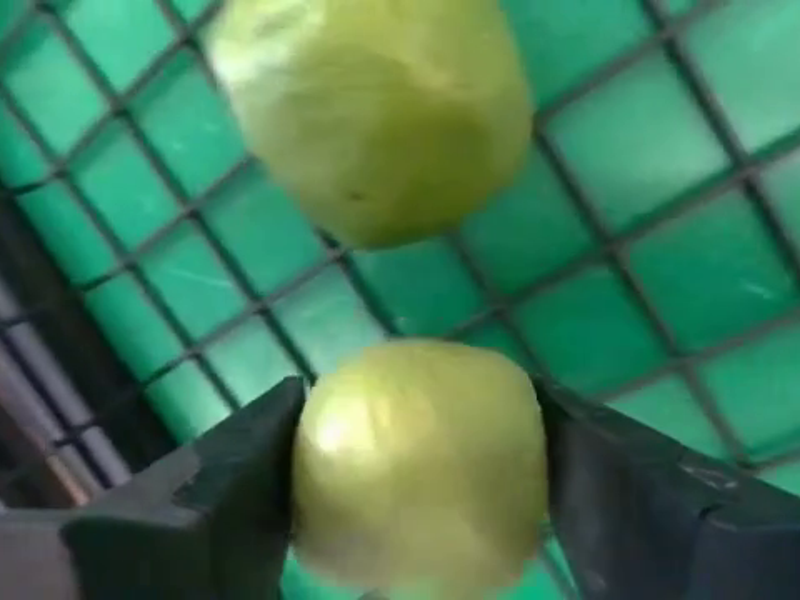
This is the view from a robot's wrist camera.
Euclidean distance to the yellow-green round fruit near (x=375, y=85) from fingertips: 0.062 meters
